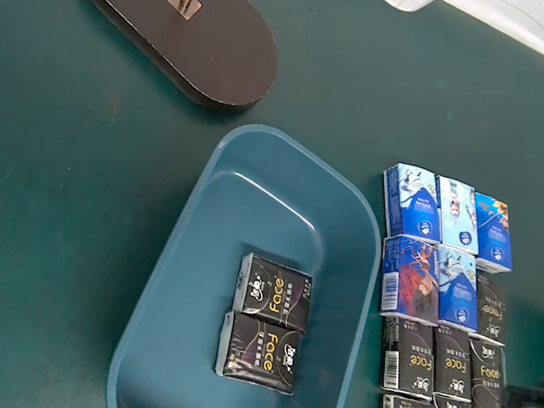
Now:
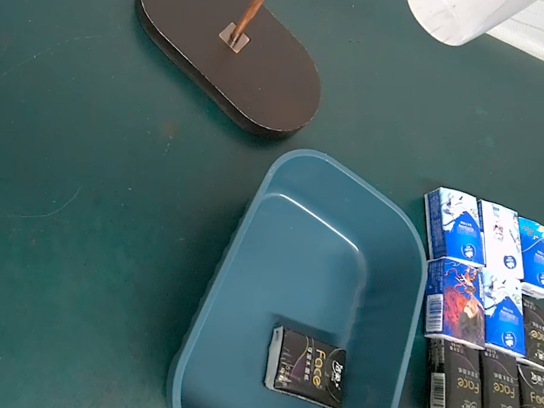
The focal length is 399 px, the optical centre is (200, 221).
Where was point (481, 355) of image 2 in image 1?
[434, 332]
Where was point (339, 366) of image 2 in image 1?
[291, 349]
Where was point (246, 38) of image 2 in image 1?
[197, 4]
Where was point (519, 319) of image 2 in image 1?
[472, 294]
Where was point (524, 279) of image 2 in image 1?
[478, 254]
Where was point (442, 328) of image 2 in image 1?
[396, 306]
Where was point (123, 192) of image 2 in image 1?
[61, 172]
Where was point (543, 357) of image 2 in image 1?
[494, 331]
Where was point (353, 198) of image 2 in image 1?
[307, 176]
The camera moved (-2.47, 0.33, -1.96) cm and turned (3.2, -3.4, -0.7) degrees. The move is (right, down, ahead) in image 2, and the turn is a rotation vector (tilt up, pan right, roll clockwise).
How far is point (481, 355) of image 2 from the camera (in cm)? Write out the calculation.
Same point in image 1: (434, 332)
Lens distortion: small, but non-square pixels can throw off triangulation
Estimated depth ≈ 39.4 cm
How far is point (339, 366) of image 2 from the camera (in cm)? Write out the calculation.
Same point in image 1: (291, 349)
Lens distortion: small, but non-square pixels can throw off triangulation
Estimated depth ≈ 34.5 cm
